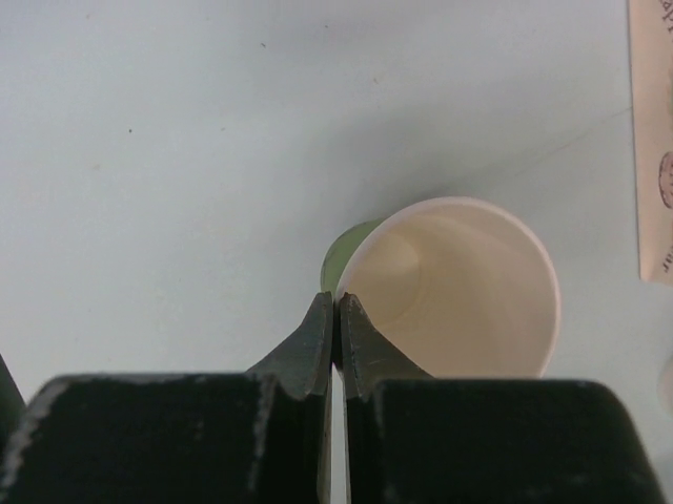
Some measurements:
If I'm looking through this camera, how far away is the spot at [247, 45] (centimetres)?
Roughly 24.5 centimetres

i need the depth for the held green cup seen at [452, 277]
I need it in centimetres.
Roughly 20.9 centimetres

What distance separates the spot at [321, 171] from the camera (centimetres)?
Roughly 25.9 centimetres

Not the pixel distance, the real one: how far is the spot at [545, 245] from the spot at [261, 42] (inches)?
Roughly 9.0 inches

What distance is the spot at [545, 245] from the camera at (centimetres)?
Roughly 28.3 centimetres

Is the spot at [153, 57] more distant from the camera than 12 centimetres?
Yes

